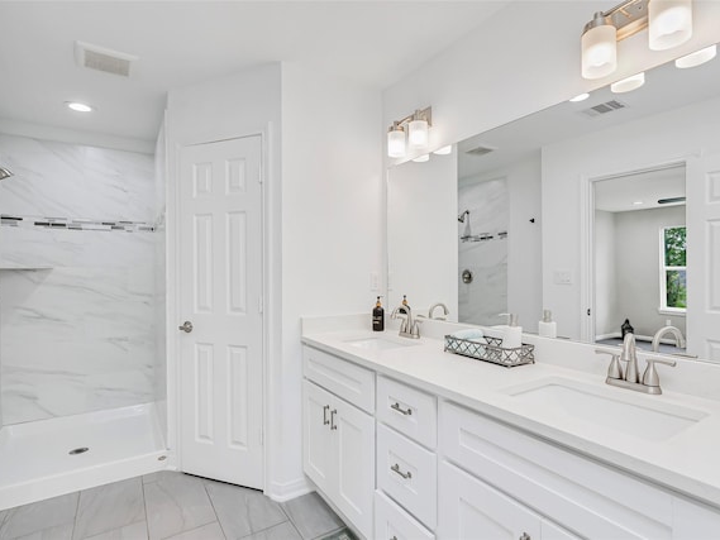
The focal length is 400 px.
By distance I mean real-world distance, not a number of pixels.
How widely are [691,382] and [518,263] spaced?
0.78m

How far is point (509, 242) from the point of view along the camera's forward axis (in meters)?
1.82

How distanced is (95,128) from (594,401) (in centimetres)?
382

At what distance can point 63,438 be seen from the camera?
3092 mm

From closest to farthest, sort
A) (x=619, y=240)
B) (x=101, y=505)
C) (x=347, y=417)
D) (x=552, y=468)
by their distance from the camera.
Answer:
1. (x=552, y=468)
2. (x=619, y=240)
3. (x=347, y=417)
4. (x=101, y=505)

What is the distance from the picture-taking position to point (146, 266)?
367cm

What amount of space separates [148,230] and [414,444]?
3263 mm

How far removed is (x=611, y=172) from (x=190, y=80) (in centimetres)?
230

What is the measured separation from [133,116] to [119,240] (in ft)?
3.69

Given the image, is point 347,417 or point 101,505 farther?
point 101,505

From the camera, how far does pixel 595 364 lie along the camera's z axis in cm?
139

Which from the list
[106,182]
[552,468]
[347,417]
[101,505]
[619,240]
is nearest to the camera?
[552,468]

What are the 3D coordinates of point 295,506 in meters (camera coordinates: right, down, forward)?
(-0.34, 1.25, 2.12)

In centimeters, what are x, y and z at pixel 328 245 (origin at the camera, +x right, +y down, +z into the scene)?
(-18, -14, 235)

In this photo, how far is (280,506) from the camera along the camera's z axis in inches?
83.9

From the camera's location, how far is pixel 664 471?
718 mm

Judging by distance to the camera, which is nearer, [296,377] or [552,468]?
[552,468]

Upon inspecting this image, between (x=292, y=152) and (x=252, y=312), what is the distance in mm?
940

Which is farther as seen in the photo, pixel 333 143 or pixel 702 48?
pixel 333 143

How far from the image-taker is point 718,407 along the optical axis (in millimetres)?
1042

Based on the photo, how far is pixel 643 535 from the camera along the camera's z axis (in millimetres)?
768

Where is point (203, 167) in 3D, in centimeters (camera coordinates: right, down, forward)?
(-94, -61, 242)

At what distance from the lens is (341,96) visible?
2.40 m
